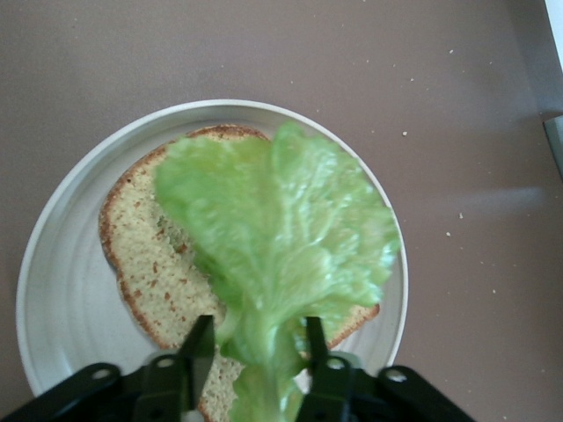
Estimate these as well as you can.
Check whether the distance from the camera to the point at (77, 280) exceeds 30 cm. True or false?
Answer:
False
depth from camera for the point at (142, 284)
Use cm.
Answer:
16.1 cm
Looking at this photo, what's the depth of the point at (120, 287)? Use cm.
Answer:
16.0 cm
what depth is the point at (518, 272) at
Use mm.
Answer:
281 mm
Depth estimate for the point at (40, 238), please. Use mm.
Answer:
149 mm
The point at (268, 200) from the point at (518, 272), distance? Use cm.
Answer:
25.2 cm
